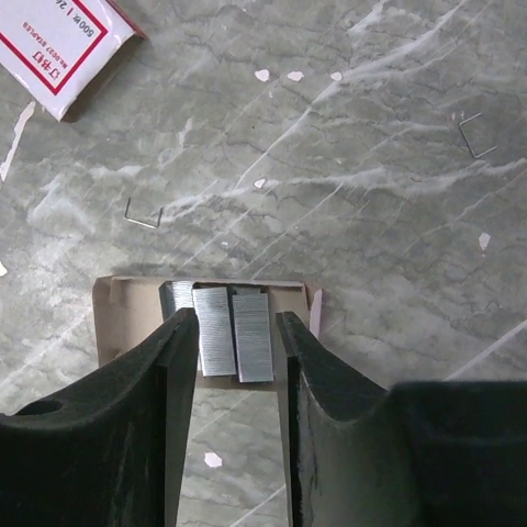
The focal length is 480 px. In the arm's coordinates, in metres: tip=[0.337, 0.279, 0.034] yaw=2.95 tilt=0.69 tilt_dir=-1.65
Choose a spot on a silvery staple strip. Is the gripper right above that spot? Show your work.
Silvery staple strip: at (212, 302)
Spot straight below the gripper: (244, 301)
Offset right in the image ≈ -0.011 m
Offset up in the image ≈ 0.000 m
Image right, in the arm's axes = (cos(yaw), sin(yaw)) = (cos(2.95), sin(2.95)) = (-0.982, 0.190)
Image up, in the arm's axes = (-sin(yaw), cos(yaw)) = (-0.190, -0.982)
Move = offset right × image right + offset up × image up = -0.011 × (-0.982, 0.190) + 0.000 × (-0.190, -0.982) = (0.011, -0.002) m
Goal = tip + move = (0.337, 0.279) + (0.011, -0.002) = (0.348, 0.277) m
Length of the move = √(0.011² + (-0.002)²) = 0.011 m
Lined up (within 0.02 m)? 0.011 < 0.02, so yes
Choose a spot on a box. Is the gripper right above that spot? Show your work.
Box: at (127, 302)
Spot straight below the gripper: (244, 301)
Offset right in the image ≈ -0.043 m
Offset up in the image ≈ -0.002 m
Image right, in the arm's axes = (cos(yaw), sin(yaw)) = (cos(2.95), sin(2.95)) = (-0.982, 0.190)
Image up, in the arm's axes = (-sin(yaw), cos(yaw)) = (-0.190, -0.982)
Move = offset right × image right + offset up × image up = -0.043 × (-0.982, 0.190) + (-0.002) × (-0.190, -0.982) = (0.043, -0.006) m
Goal = tip + move = (0.337, 0.279) + (0.043, -0.006) = (0.380, 0.273) m
Length of the move = √(0.043² + (-0.006)²) = 0.043 m
Lined up (within 0.02 m)? 0.043 ≥ 0.02, so no
